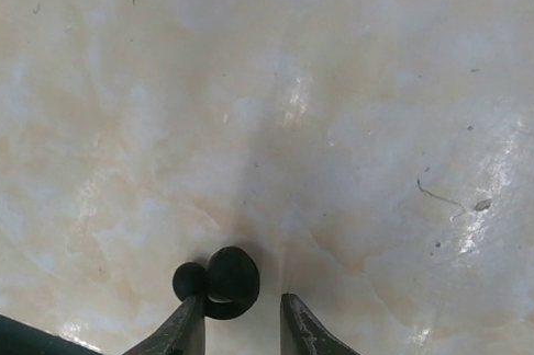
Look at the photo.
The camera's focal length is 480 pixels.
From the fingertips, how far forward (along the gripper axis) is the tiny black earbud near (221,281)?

~5 mm

